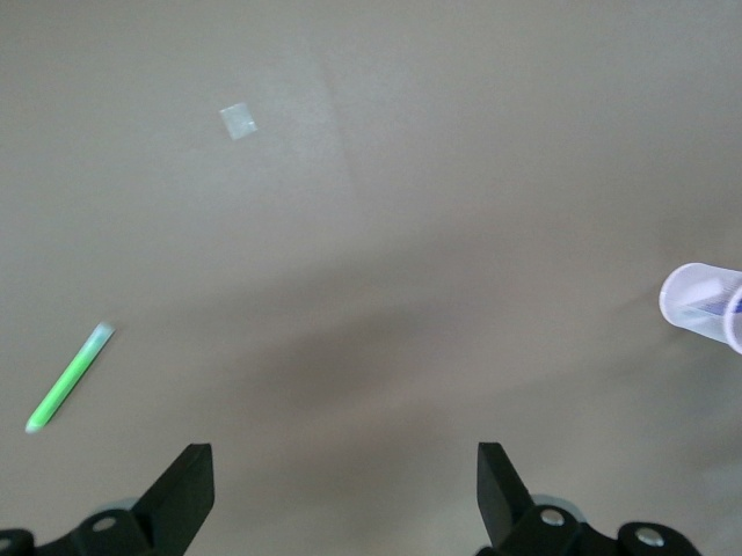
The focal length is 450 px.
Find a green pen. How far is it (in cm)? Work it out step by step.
Pixel: (68, 380)
Edge pixels: (29, 432), (109, 324)
Span in the image = √((109 - 29)² + (432 - 324)²) = 134 px
Real span ≈ 14.7 cm
Distance = focal length × real span / span in the image = 450 × 14.7 / 134 = 49.4 cm
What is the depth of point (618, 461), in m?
0.584
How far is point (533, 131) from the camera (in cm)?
47.8
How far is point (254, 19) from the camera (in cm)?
42.1
